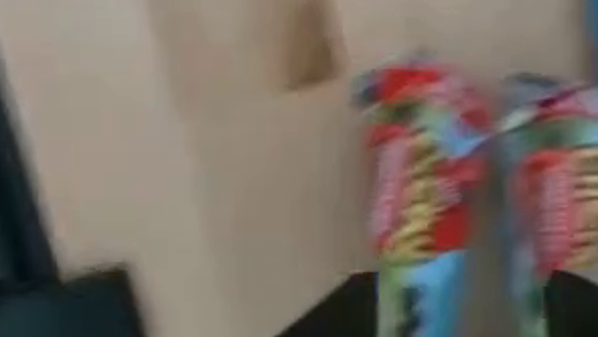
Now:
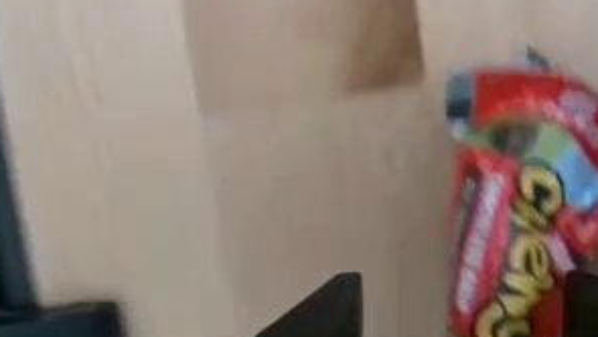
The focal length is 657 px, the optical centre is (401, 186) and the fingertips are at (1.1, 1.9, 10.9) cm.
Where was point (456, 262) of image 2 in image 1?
[375, 202]
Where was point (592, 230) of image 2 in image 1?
[469, 170]
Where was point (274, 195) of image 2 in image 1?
[238, 170]
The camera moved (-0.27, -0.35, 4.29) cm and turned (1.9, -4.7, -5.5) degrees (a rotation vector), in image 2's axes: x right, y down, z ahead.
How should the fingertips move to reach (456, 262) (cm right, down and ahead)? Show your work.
Same point in image 1: (375, 202)
Lens distortion: small
Corrected for the turn = (375, 202) rotated by (-1.9, 4.7, 5.5) degrees = (426, 224)
Shift in y = 224 - 262 = -38 px
Pixels from centre = 224 - 186 = 38 px
Depth = (focal length · move down - pixels from centre · move ahead) / shift = (657 · (-0.35) - 38 · 4.29) / (-38) = (-229.95 - 163.02) / (-38) = -392.97 / (-38) = 10.3 cm
Right of the camera = (x - centre x) · depth / focal length = (456 - 401) · 10.3 / 657 = 0.9 cm
Down from the camera = (y - centre y) · depth / focal length = (262 - 186) · 10.3 / 657 = 1.2 cm
Offset = (right, down, depth) - fingertips = (0.9, 1.2, 10.3) - (1.1, 1.9, 10.9) = (-0.2, -0.7, -0.6) cm
Is that point where the fingertips would close? yes
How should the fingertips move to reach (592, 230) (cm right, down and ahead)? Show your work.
Same point in image 1: (469, 170)
Lens distortion: small
Corrected for the turn = (469, 170) rotated by (-1.9, 4.7, 5.5) degrees = (524, 201)
Shift in x = 524 - 592 = -68 px
Pixels from centre = 524 - 401 = 123 px
Depth = (focal length · move right - pixels from centre · move ahead) / shift = (657 · (-0.27) - 123 · 4.29) / (-68) = (-177.39 - 527.67) / (-68) = -705.06 / (-68) = 10.4 cm
Right of the camera = (x - centre x) · depth / focal length = (592 - 401) · 10.4 / 657 = 3.0 cm
Down from the camera = (y - centre y) · depth / focal length = (230 - 186) · 10.4 / 657 = 0.7 cm
Offset = (right, down, depth) - fingertips = (3.0, 0.7, 10.4) - (1.1, 1.9, 10.9) = (1.9, -1.2, -0.5) cm
Is that point where the fingertips would close? maybe
